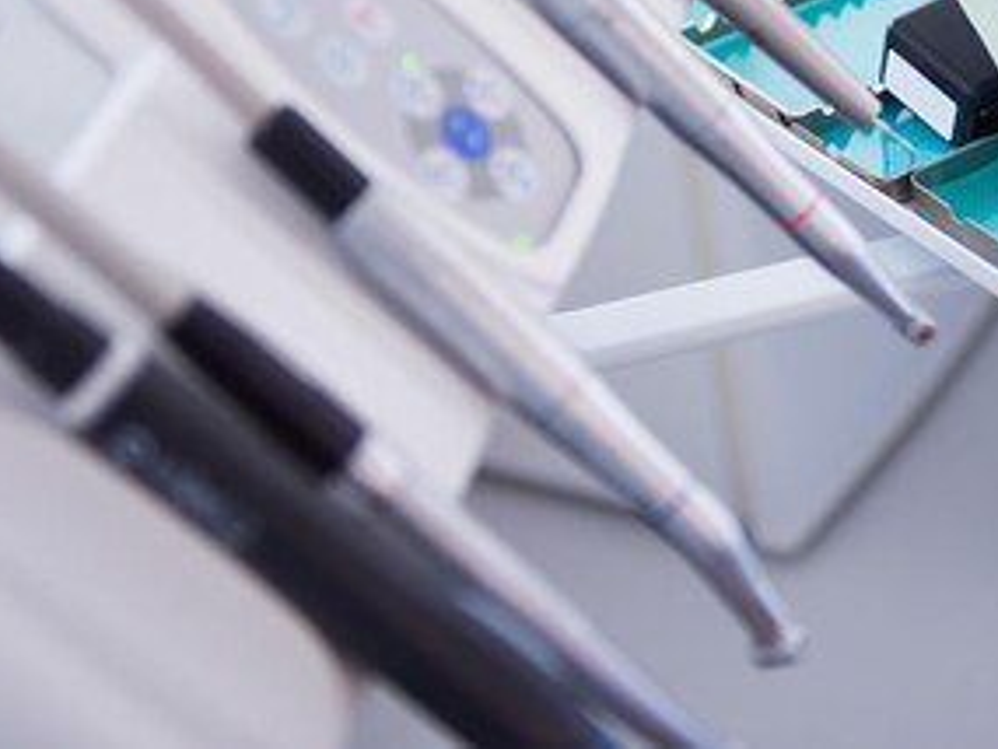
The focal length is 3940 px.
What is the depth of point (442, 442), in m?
1.028
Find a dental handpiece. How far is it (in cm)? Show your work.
Position in the image: (527, 369)
Endpoints: (260, 124), (800, 635)
Size in pixels = sqrt((800 - 260)**2 + (635 - 124)**2) = 743 px
Actual size ~ 19.6 cm
Depth = focal length * actual size / size in pixels = 3940 * 19.6 / 743 = 103.9 cm
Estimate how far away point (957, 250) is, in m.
1.308
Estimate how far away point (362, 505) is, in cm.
100.0
